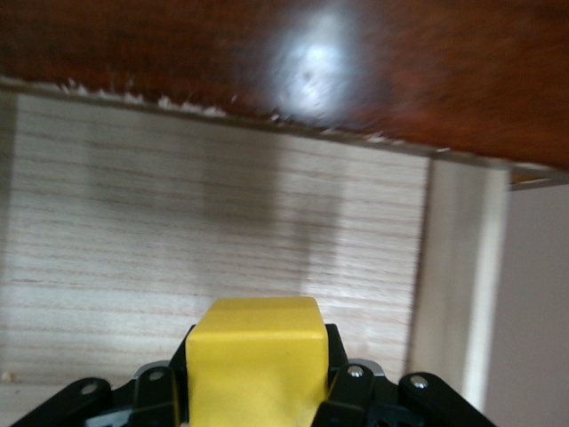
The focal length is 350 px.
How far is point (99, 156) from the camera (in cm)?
19.0
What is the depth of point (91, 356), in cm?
19.0
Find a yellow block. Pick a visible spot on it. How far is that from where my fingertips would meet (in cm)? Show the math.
Where the fingertips would meet: pixel (264, 340), depth ≈ 16.4 cm
Yellow block: pixel (258, 350), depth ≈ 11.9 cm
Forward = object depth - fingertip depth = 11.9 - 16.4 = -4.5 cm
Right of the fingertips ≈ 0.1 cm
Down from the fingertips ≈ -1.2 cm
Total distance = √(forward² + right² + down²) = √((-4.5)² + 0.1² + (-1.2)²) = 4.7 cm
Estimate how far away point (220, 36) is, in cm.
10.9
